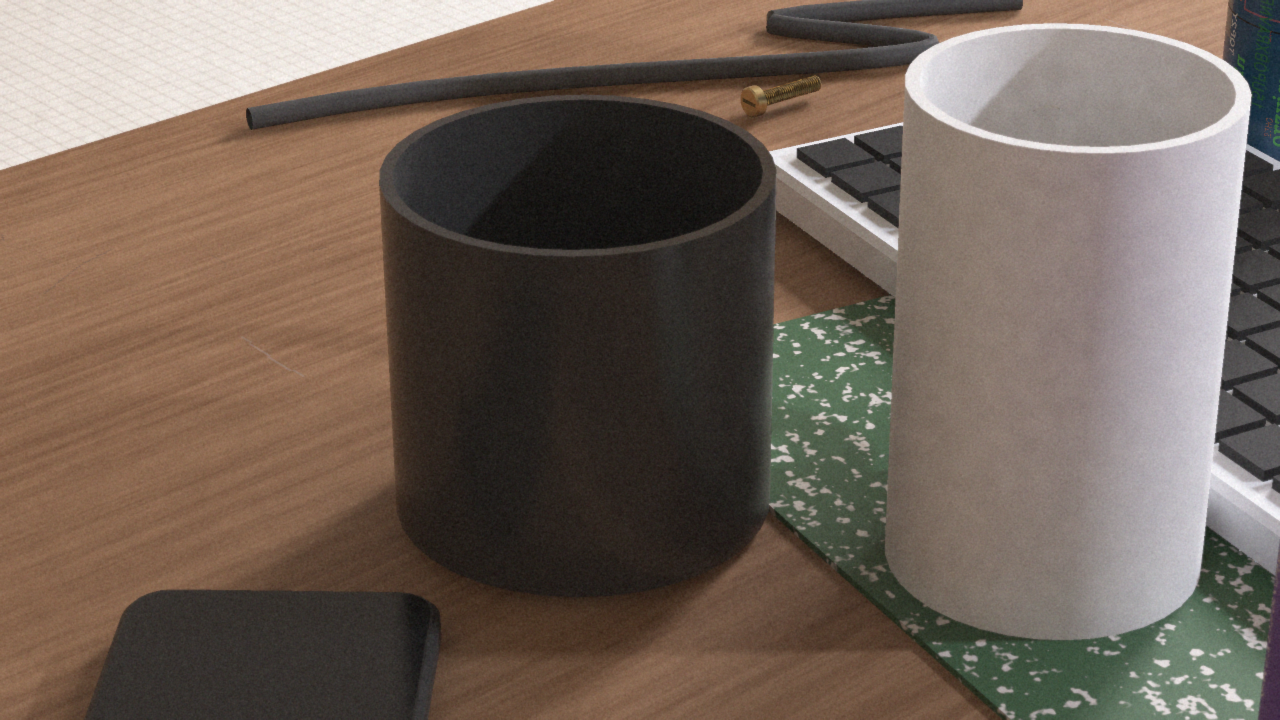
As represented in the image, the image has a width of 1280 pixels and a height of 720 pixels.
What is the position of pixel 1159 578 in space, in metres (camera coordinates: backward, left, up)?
(-0.586, -0.111, -0.047)

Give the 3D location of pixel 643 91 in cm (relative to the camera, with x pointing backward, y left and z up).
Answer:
(-86.3, -0.1, 8.5)

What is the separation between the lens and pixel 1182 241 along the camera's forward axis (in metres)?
0.55

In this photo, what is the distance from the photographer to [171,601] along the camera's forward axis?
588 millimetres

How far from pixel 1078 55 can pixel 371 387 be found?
0.665ft

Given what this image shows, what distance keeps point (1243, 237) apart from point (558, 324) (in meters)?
0.24

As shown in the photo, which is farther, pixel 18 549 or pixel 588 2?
pixel 588 2

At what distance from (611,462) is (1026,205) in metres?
0.11

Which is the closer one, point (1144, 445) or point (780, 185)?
point (1144, 445)

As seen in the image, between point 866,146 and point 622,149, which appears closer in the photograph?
point 622,149

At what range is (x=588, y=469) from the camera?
23.07 inches

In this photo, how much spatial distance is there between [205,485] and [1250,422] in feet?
0.80

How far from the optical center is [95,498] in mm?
643

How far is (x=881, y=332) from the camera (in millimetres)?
712

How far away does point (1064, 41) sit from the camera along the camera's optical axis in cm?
59.3

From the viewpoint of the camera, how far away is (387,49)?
280.9 centimetres

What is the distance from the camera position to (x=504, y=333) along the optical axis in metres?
0.57

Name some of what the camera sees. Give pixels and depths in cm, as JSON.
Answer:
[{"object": "bolt", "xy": [764, 98], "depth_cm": 84.0}]
